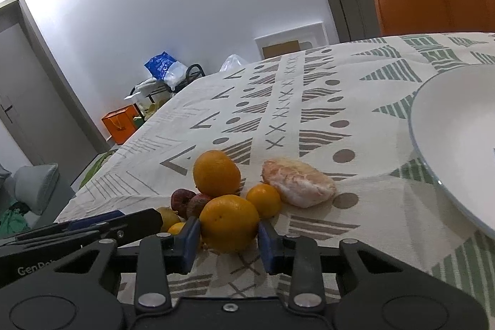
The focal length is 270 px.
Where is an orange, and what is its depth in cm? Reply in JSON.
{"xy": [229, 222], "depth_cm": 12.9}
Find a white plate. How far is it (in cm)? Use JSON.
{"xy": [454, 135], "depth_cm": 14.9}
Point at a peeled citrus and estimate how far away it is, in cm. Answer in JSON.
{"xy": [299, 186], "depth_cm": 17.6}
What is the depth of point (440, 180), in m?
0.104
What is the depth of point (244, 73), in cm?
46.3
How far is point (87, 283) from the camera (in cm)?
5.7
